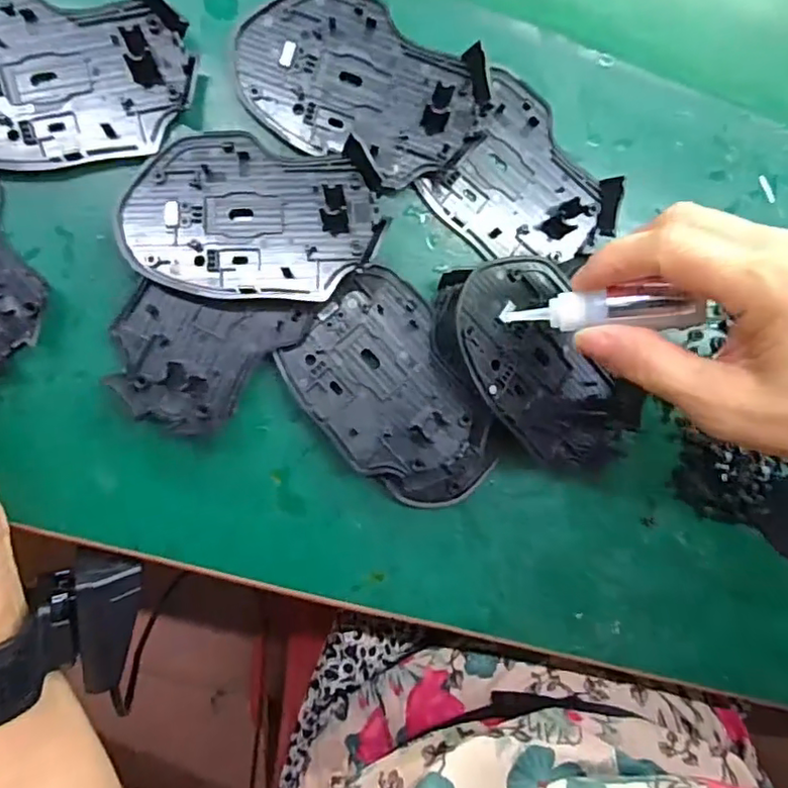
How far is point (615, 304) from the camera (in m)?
0.247
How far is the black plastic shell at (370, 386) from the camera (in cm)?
28.5
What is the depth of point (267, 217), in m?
0.262
